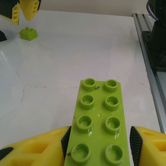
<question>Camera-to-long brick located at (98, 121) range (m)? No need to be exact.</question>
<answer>Around 0.08 m</answer>
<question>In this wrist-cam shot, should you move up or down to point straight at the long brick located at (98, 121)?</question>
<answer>Up</answer>
